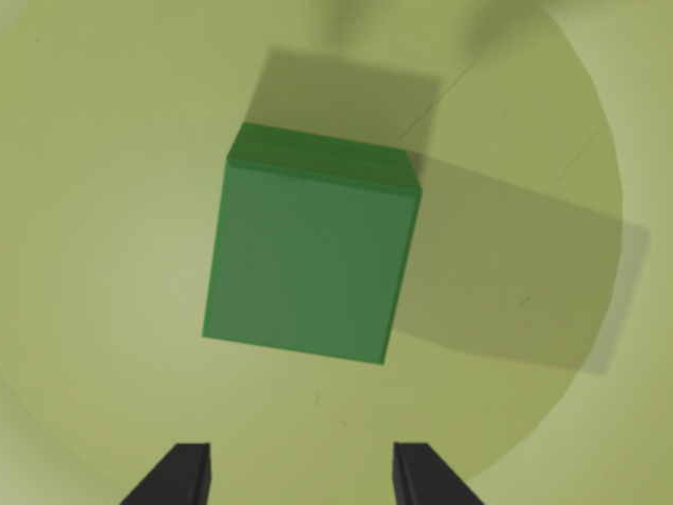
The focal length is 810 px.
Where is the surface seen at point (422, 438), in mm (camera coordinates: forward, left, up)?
(205, -22, -47)

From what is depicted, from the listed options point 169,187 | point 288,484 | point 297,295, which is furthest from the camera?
point 288,484

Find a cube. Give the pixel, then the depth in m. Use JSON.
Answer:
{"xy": [310, 243], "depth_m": 0.149}

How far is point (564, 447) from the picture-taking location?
20.4 cm

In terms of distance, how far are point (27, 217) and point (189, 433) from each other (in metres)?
0.067

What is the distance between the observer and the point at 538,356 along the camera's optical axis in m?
0.198

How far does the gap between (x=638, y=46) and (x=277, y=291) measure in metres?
0.091

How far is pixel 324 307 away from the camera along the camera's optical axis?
0.153 metres

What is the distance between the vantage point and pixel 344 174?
148mm

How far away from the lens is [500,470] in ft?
0.684

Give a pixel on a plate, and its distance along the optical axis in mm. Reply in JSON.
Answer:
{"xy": [513, 289], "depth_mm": 192}

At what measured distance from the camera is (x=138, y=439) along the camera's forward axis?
204 millimetres

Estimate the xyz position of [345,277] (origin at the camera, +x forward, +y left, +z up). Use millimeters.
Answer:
(151, -2, -5)

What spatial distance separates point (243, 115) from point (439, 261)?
0.056 meters

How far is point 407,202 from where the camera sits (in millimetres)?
146

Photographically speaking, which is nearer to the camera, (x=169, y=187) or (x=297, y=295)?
(x=297, y=295)

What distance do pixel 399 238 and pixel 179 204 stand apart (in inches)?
2.32

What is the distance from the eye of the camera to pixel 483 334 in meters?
0.196

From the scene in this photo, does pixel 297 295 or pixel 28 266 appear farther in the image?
pixel 28 266
